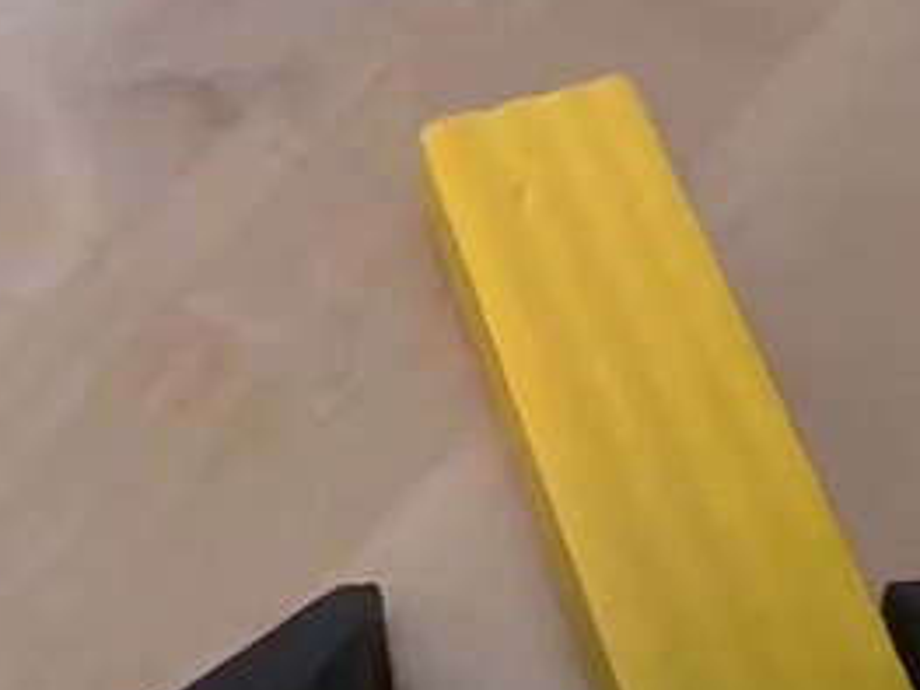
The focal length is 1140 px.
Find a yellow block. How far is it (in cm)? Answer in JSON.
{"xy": [732, 632], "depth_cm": 9.8}
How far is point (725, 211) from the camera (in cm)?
12.7
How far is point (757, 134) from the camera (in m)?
0.131
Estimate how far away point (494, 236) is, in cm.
11.3
